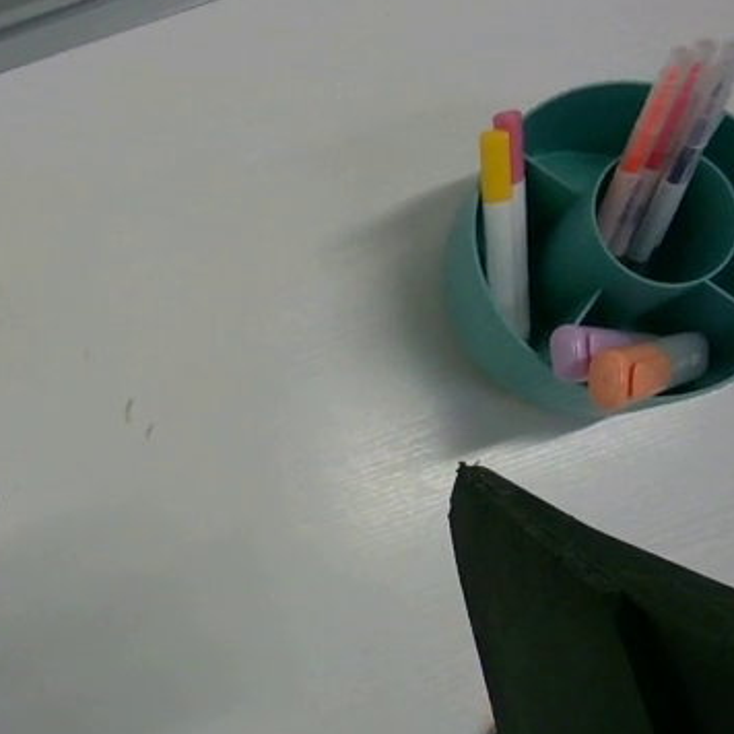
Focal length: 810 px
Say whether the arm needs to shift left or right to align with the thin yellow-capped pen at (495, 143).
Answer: From what I can see, right.
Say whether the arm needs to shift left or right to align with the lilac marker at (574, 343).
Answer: From what I can see, right.
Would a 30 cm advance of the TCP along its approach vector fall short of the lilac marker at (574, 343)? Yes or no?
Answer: no
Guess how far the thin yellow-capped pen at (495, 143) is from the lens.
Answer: The depth is 34.3 cm.
